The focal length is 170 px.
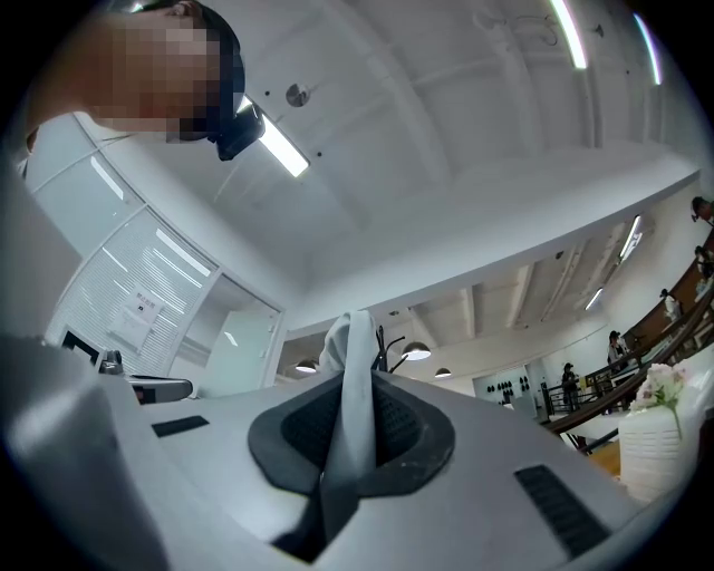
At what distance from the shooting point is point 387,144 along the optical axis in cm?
175.8

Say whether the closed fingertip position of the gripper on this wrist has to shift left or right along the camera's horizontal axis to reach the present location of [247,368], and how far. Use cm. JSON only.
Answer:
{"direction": "left", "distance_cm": 123.9}

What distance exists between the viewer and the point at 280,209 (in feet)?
7.769

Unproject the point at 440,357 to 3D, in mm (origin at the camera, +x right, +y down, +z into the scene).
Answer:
(2926, 2545, 5396)

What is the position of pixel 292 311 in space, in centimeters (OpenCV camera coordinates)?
(-91.6, 36.6, 228.7)

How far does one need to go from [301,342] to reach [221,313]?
324.6 centimetres

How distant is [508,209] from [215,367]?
354.8 cm

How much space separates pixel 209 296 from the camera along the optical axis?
1.550 m

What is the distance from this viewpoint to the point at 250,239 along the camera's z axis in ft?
7.039

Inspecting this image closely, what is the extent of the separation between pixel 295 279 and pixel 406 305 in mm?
1801

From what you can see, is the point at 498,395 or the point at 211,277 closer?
the point at 211,277

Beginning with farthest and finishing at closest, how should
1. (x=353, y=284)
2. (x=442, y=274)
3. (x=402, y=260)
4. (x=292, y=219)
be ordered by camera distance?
(x=292, y=219) > (x=353, y=284) > (x=402, y=260) > (x=442, y=274)

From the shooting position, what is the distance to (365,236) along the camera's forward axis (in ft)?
8.037

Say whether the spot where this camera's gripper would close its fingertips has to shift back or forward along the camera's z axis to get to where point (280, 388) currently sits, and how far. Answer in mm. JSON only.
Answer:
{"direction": "back", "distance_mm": 29}

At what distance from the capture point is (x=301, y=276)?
2725mm

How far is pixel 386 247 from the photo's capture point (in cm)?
206.6

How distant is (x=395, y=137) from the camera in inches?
66.44

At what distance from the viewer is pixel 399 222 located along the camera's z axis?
218.6 centimetres

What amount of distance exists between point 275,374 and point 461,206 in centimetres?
292.4

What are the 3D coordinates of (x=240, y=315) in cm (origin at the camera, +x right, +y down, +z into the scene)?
(-150.9, 37.6, 190.8)

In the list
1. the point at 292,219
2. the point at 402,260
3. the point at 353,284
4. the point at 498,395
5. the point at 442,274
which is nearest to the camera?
the point at 442,274

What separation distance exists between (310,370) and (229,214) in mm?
3700

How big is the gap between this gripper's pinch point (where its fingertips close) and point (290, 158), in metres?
1.692

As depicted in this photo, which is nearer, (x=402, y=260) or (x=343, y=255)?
(x=402, y=260)

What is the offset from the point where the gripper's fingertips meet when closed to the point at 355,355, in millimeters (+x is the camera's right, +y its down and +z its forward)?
(6, -10, -6)

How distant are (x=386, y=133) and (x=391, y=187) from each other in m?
0.738

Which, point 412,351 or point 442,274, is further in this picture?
point 412,351
